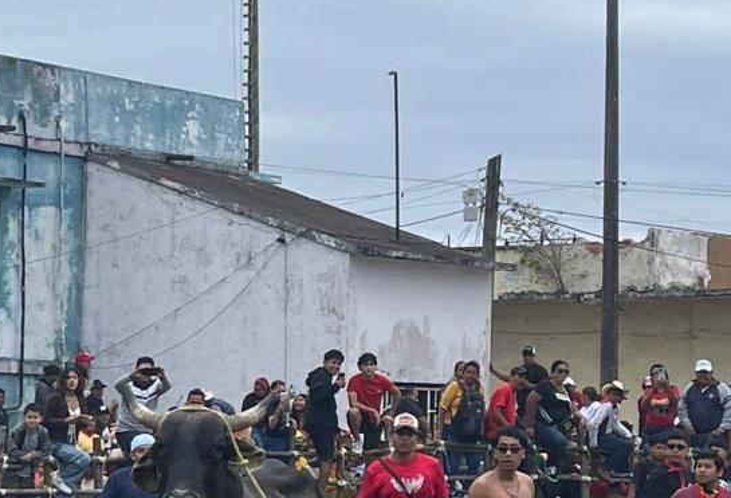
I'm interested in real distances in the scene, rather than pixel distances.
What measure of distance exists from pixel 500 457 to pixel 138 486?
11.6 feet

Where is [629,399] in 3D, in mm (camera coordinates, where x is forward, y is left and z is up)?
(40549, -5235, -2976)

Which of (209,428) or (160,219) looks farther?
(160,219)

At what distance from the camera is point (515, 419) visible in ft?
77.2

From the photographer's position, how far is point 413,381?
31748 mm

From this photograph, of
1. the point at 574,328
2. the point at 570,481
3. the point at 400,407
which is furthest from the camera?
the point at 574,328

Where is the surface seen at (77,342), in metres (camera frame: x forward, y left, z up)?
(31.61, 4.41, -1.44)

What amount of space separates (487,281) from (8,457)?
1403 centimetres

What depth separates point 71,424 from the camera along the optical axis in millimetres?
21488

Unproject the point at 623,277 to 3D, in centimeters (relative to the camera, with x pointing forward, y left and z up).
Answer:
(4517, -568, -62)

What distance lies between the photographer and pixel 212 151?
114 feet

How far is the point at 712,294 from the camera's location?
40.0 meters

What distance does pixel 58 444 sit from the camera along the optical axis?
21.3 meters

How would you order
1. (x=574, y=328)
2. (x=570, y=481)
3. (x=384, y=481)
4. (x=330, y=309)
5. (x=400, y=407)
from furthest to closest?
(x=574, y=328)
(x=330, y=309)
(x=570, y=481)
(x=400, y=407)
(x=384, y=481)

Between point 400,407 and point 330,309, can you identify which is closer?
point 400,407

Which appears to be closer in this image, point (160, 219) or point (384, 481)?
point (384, 481)

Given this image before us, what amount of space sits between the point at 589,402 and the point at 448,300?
718 cm

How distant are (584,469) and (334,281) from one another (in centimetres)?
683

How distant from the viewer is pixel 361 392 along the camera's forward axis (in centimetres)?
2317

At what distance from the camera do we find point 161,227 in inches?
1229

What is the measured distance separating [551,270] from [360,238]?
48.1ft

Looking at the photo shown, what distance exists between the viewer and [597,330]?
42.3 meters

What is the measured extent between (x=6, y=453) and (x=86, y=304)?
10.8 meters
